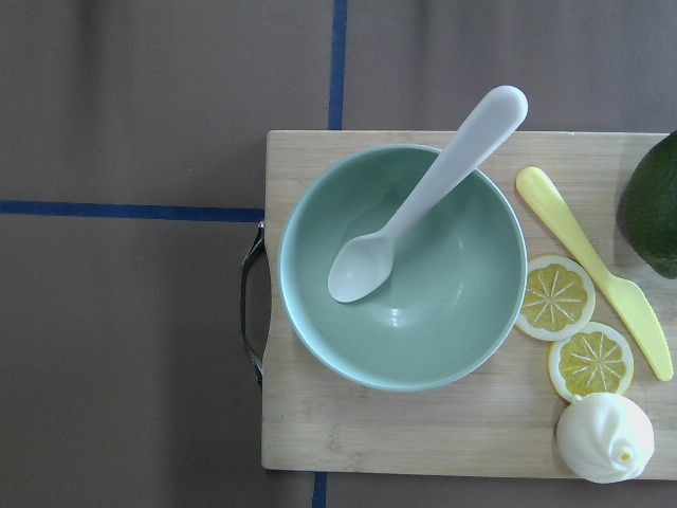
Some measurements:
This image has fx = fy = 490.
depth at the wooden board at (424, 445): 341mm
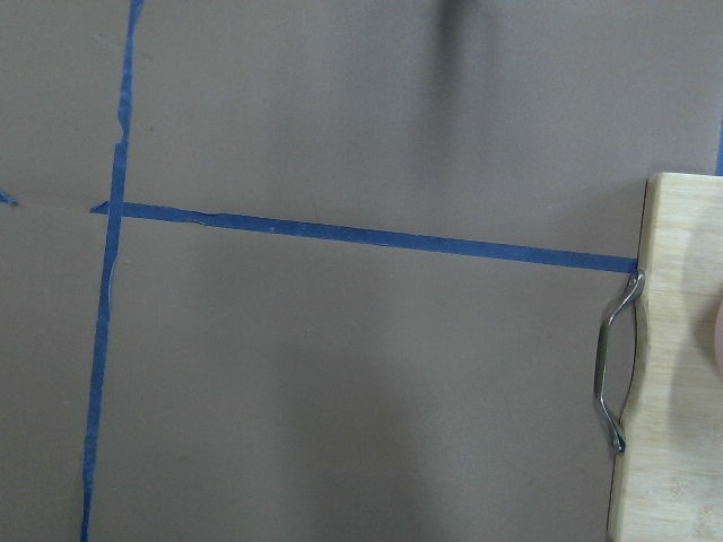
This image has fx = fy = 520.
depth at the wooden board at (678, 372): 324mm
